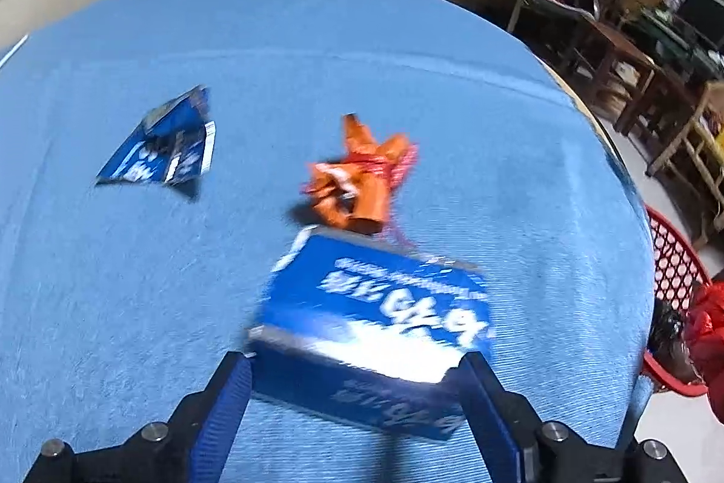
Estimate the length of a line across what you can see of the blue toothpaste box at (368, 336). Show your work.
Actual size: about 7.3 cm
Endpoints: (343, 423), (395, 247)
Size in pixels = sqrt((395 - 343)^2 + (423 - 247)^2) = 184 px
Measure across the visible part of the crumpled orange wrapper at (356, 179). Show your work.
Actual size: about 4.3 cm
Endpoints: (315, 163), (393, 194)
Size in pixels = sqrt((393 - 315)^2 + (194 - 163)^2) = 84 px
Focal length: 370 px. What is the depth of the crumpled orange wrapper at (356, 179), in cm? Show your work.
Distance from the camera = focal length * actual size / size in pixels = 370 * 4.3 / 84 = 18.9 cm
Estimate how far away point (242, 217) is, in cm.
18.8
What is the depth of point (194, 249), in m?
0.173
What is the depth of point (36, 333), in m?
0.133
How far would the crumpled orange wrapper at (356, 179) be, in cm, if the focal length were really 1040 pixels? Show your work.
Distance from the camera = focal length * actual size / size in pixels = 1040 * 4.3 / 84 = 53.2 cm
